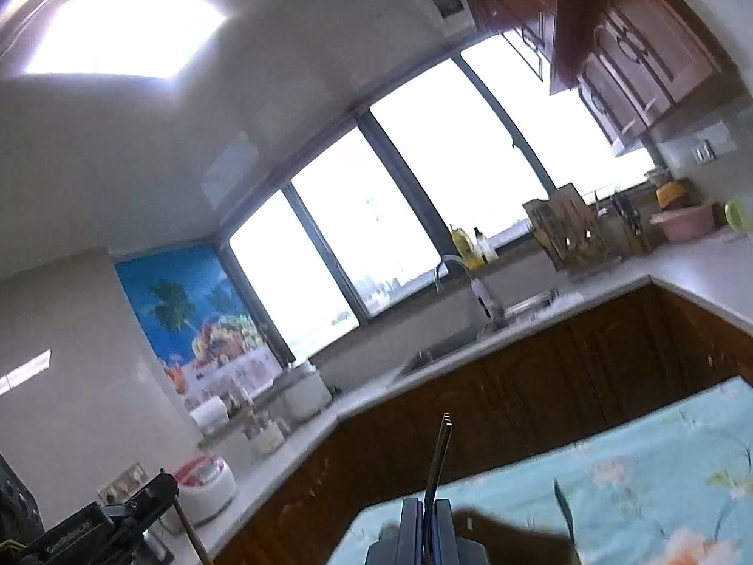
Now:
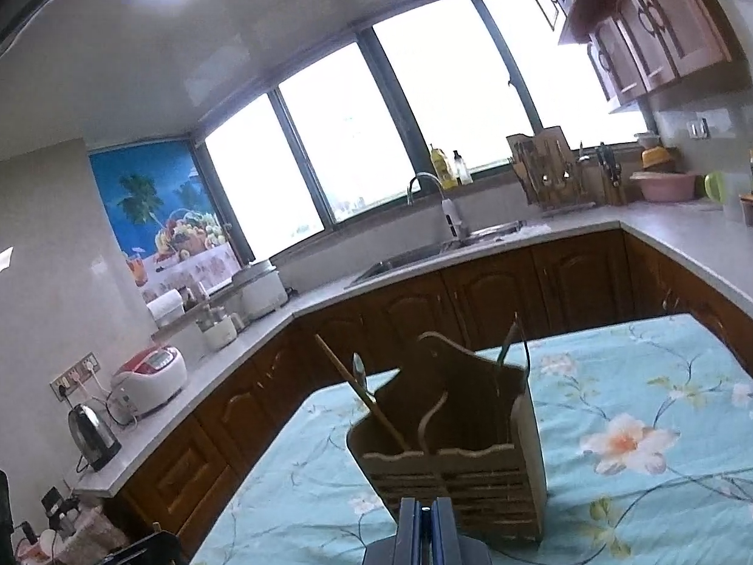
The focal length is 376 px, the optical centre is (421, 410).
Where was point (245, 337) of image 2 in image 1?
[292, 442]
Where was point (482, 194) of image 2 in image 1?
[509, 268]
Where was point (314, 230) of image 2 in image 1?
[350, 326]
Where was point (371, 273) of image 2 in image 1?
[412, 366]
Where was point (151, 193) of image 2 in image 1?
[182, 299]
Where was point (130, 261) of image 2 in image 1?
[168, 369]
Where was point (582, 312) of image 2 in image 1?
[628, 378]
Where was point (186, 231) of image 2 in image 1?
[222, 335]
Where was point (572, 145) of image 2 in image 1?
[588, 200]
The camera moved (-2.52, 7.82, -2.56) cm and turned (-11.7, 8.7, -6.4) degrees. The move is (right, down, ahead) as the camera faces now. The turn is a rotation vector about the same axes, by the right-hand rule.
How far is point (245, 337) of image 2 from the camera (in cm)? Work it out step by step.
In image 1: (292, 442)
Lens distortion: too large to triangulate
Depth by eye ≈ 157.7 cm
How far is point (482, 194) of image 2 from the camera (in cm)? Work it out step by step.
In image 1: (509, 268)
Lens distortion: too large to triangulate
Depth by eye ≈ 160.6 cm
